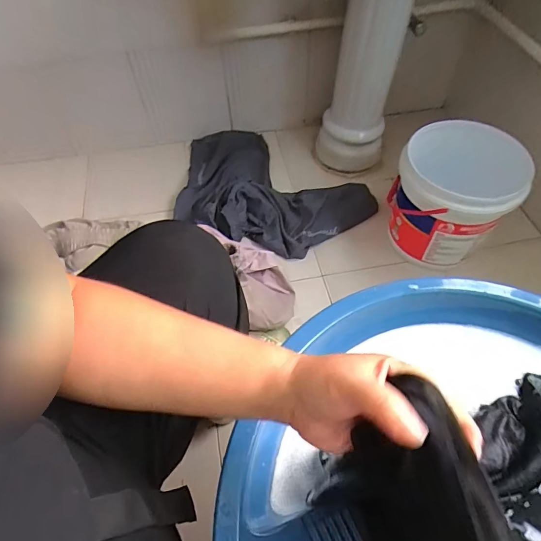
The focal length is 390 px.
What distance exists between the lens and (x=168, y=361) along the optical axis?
0.935ft

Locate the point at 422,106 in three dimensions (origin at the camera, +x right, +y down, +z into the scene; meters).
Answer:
(0.585, -0.631, 1.507)

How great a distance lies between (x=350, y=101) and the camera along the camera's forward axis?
3.591ft

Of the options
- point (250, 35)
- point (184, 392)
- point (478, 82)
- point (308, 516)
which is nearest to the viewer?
point (184, 392)

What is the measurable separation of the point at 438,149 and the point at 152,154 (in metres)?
0.862

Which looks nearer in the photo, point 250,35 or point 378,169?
point 250,35

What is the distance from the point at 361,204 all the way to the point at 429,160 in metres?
0.205

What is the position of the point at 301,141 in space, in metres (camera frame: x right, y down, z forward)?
(0.104, -0.426, 1.299)

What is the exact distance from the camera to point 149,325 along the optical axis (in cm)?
29.7

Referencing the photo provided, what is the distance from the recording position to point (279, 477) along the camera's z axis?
0.394 meters

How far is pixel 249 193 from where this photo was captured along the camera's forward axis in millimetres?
991

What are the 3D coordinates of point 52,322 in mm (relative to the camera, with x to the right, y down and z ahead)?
(-182, 44, 328)

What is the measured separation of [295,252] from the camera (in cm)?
99.9

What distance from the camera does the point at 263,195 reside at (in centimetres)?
103.5

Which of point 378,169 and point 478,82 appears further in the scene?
point 478,82

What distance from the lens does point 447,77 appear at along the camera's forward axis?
54.52 inches

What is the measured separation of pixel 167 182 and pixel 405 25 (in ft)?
2.849

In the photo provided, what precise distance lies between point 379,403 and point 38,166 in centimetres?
134.3

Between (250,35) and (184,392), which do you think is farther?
(250,35)

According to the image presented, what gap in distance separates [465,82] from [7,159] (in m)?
1.566

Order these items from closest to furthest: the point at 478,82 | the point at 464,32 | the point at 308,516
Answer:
1. the point at 308,516
2. the point at 464,32
3. the point at 478,82

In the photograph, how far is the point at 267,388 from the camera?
283 millimetres

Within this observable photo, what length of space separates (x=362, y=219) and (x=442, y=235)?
239 mm
